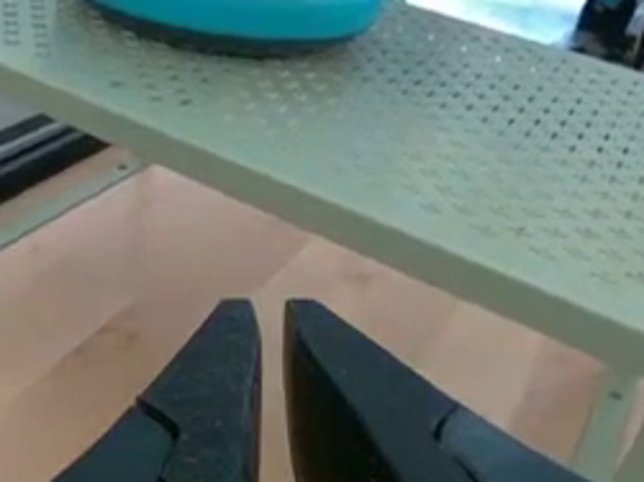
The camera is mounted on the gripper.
<question>What's the camera depth reading for the spot at pixel (6, 121)?</question>
<answer>It's roughly 227.1 cm from the lens.</answer>
<question>How far does the spot at pixel (304, 101) lie from the point of view of this shot?</question>
<answer>Maybe 29.3 cm.</answer>
<question>From the camera, how far is the spot at pixel (139, 298)?</question>
<answer>The depth is 42.6 cm.</answer>
<question>which one closer to camera, the spot at pixel (11, 475) or the spot at pixel (1, 355)?</question>
<answer>Going with the spot at pixel (11, 475).</answer>
<question>closer one? the spot at pixel (160, 293) / the spot at pixel (629, 103)</question>
<answer>The nearer one is the spot at pixel (629, 103).</answer>
<question>need distance the spot at pixel (139, 298) to the spot at pixel (6, 121)</question>
<answer>It comes to 204.9 cm.</answer>
